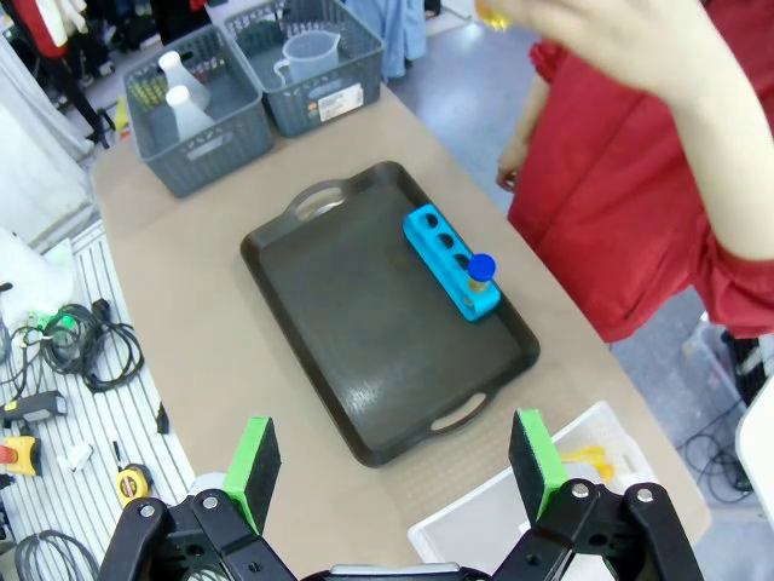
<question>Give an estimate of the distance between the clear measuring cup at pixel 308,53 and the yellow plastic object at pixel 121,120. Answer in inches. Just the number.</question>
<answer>56</answer>
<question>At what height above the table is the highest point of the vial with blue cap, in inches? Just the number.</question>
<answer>5</answer>
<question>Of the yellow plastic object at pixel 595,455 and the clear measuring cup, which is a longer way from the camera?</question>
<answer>clear measuring cup</answer>
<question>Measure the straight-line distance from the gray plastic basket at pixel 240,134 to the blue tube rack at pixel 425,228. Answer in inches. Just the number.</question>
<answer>13</answer>
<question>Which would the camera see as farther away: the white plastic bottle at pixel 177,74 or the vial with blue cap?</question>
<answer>white plastic bottle</answer>
